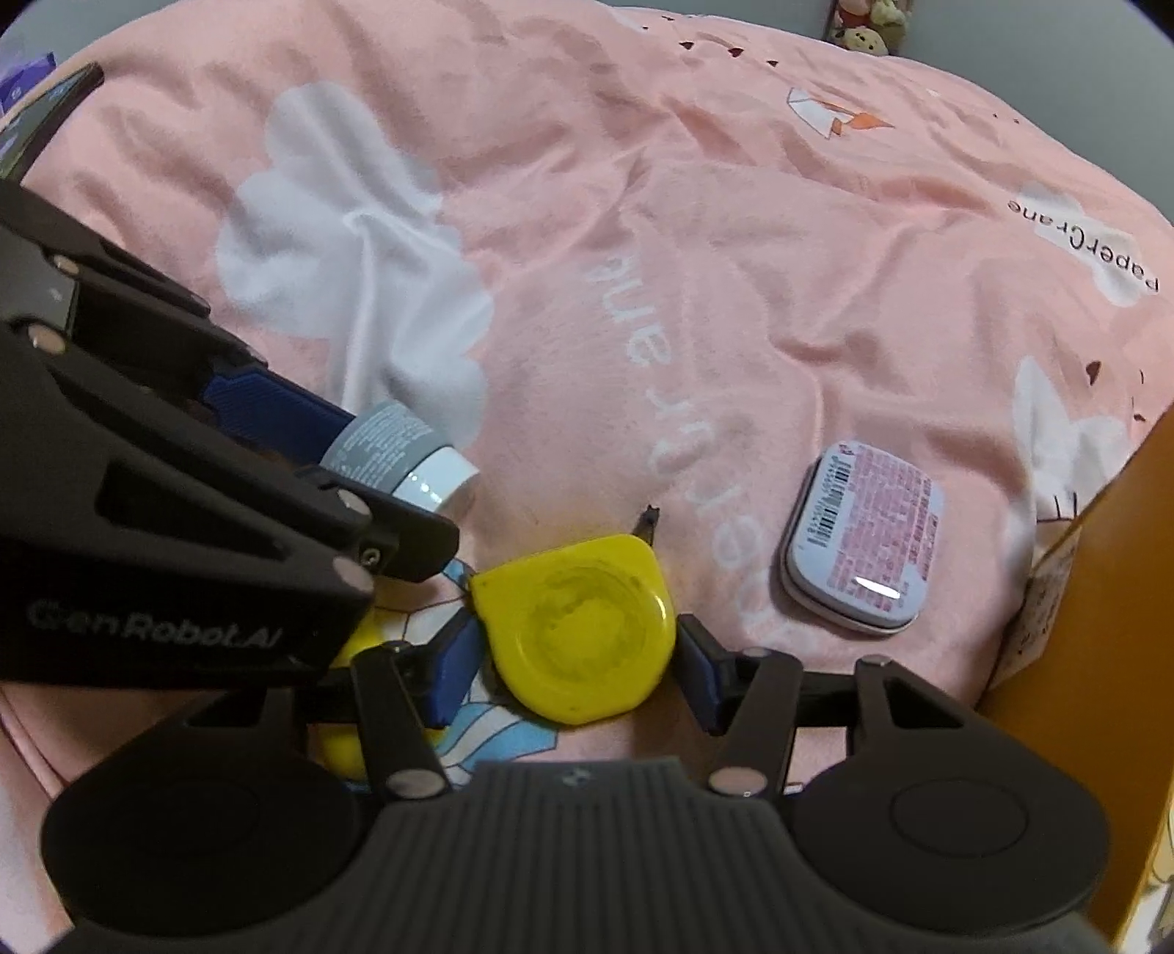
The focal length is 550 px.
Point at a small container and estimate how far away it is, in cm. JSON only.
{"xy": [385, 448], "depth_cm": 13.8}
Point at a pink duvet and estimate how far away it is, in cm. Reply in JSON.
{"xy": [654, 256], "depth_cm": 19.2}
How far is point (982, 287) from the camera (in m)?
0.198
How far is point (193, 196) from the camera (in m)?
0.121
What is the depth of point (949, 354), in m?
0.186
